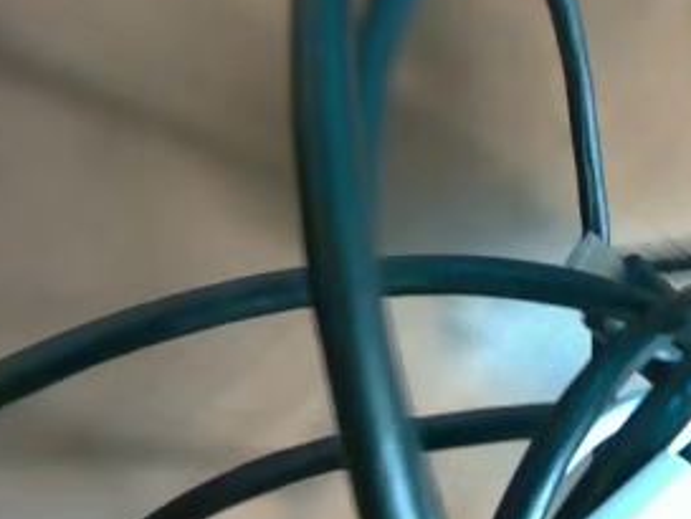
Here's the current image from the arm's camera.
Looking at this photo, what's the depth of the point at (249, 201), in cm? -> 29.6 centimeters
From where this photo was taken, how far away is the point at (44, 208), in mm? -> 244 millimeters
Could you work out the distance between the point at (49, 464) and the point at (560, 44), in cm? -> 35.3 centimeters
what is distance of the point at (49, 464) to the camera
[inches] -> 9.1 inches
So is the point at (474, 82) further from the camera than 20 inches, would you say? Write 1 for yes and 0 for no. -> 0
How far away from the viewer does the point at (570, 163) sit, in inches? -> 18.6 inches
